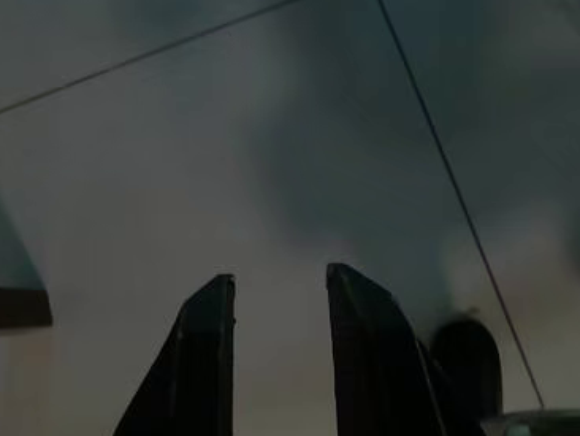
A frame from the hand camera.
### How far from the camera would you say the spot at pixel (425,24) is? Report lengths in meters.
0.733m

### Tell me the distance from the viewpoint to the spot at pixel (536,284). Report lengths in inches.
26.8in

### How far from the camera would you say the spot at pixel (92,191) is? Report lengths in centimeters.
72.8cm

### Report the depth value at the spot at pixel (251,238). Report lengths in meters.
0.711m

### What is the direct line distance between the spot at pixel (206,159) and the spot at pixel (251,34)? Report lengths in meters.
0.157m

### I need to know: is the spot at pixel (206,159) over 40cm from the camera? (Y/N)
Y

